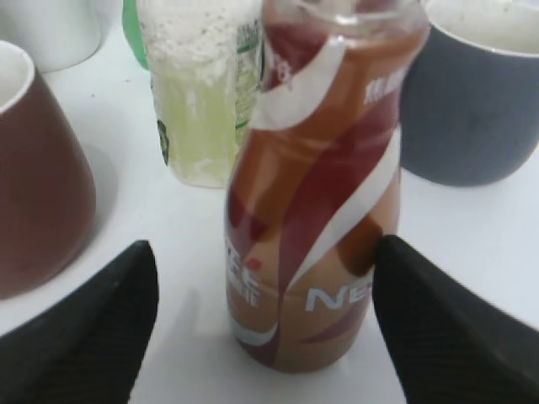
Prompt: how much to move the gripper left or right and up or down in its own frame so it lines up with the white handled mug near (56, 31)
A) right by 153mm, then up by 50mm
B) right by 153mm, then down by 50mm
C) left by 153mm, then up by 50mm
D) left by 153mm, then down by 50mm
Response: C

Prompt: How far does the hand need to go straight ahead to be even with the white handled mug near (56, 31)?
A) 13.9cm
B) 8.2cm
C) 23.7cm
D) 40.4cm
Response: C

